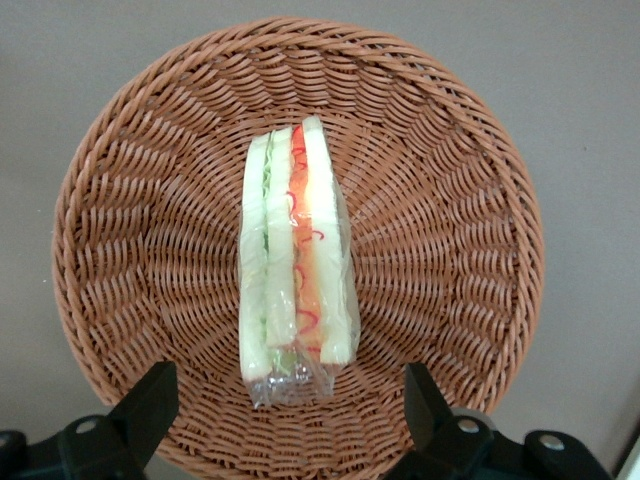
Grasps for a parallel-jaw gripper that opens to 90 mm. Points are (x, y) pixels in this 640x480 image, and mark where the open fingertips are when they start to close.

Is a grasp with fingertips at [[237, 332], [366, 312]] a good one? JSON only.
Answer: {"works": true}

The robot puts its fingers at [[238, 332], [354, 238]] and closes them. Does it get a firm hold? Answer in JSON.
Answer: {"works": false, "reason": "slips"}

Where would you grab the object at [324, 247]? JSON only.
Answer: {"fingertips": [[219, 291], [371, 281]]}

